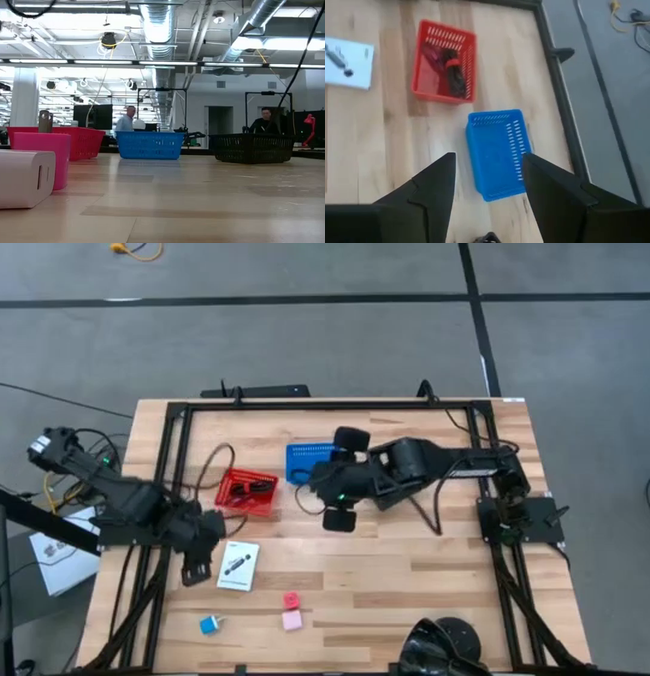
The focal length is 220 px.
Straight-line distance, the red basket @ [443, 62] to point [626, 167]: one thousand eight hundred ninety-three millimetres.
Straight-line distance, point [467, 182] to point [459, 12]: three hundred ninety-one millimetres.
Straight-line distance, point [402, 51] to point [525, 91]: two hundred ninety millimetres.
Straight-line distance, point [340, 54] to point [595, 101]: one thousand nine hundred twenty-eight millimetres.
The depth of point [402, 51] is four hundred thirty millimetres.
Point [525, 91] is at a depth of five hundred thirty-three millimetres.
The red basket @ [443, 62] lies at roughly four hundred thirty-four millimetres from the camera.
